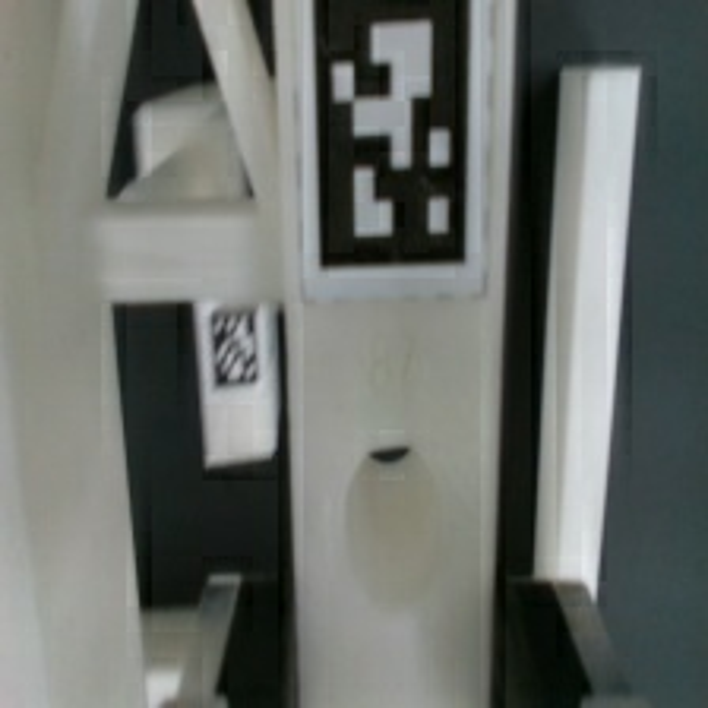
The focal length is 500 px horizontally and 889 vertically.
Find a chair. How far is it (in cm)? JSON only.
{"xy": [586, 317], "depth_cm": 22.1}
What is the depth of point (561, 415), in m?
0.23
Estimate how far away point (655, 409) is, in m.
0.26
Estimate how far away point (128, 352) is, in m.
0.25
